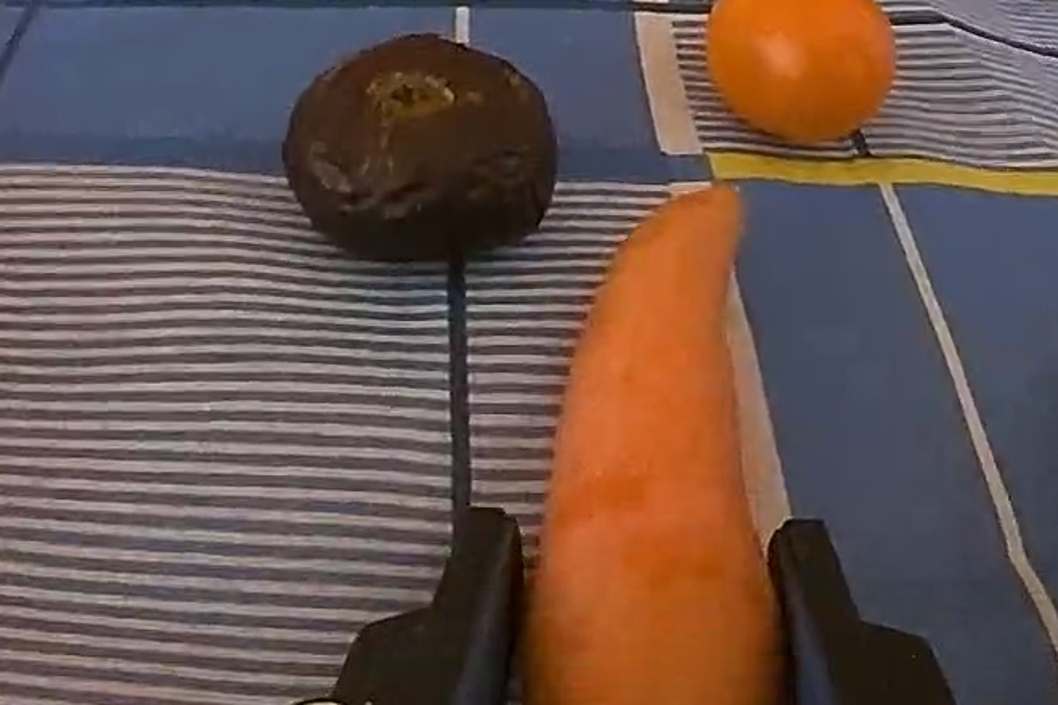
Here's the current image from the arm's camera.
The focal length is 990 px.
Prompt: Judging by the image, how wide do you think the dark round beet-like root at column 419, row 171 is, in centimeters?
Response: Maybe 4.3 centimeters.

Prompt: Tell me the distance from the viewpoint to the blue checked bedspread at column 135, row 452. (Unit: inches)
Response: I'd estimate 4.8 inches.

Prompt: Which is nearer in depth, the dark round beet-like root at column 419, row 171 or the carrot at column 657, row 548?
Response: Closer: the carrot

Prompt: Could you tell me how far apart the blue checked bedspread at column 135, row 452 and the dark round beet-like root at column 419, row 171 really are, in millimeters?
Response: I get 58 millimeters.

